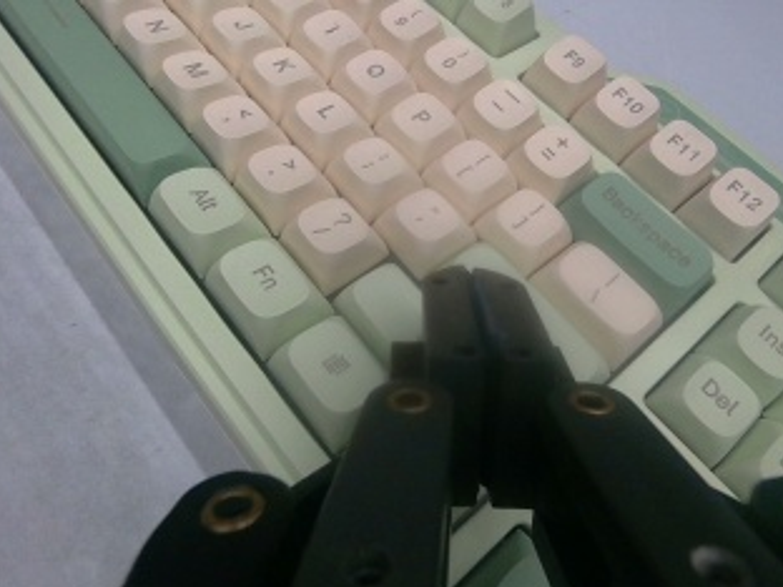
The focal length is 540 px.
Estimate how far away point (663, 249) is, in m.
0.122
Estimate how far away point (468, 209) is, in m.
0.126
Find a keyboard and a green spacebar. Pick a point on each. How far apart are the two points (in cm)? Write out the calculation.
Keyboard: pixel (299, 149), depth ≈ 13.1 cm
Green spacebar: pixel (149, 149), depth ≈ 11.9 cm
Difference across the image ≈ 3.1 cm
Depth difference = 13.1 - 11.9 = 1.2 cm
Distance = √(difference across the image² + depth difference²) = √(3.1² + 1.2²) = 3.3 cm
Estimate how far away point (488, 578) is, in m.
0.086
